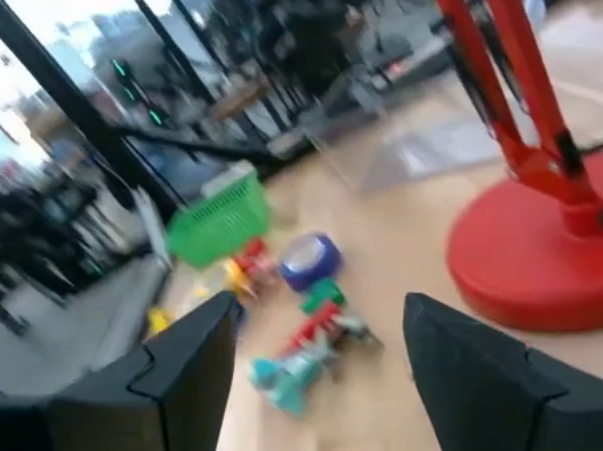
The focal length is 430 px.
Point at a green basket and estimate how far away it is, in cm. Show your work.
Pixel: (210, 230)
Edge pixels: (172, 251), (265, 199)
Span in the image = √((265 − 172)² + (251 − 199)²) = 107 px
Actual span ≈ 15.1 cm
Distance from the camera = focal length × actual span ÷ span in the image = 430 × 15.1 ÷ 107 = 60.7 cm
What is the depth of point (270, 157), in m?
0.742
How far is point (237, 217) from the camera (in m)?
0.580
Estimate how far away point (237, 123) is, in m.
2.134
